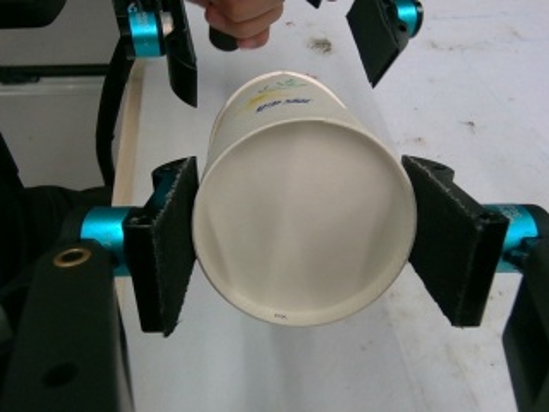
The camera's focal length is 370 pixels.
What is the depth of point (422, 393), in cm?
17.3
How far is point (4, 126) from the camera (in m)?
1.246
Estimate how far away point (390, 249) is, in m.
0.088
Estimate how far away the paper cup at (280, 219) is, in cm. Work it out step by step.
True span ≈ 5.1 cm
Edge pixels: (214, 287), (368, 132)
Span in the image = √((368 − 214)² + (287 − 132)²) = 218 px
Depth = focal length × true span ÷ span in the image = 370 × 5.1 ÷ 218 = 8.7 cm
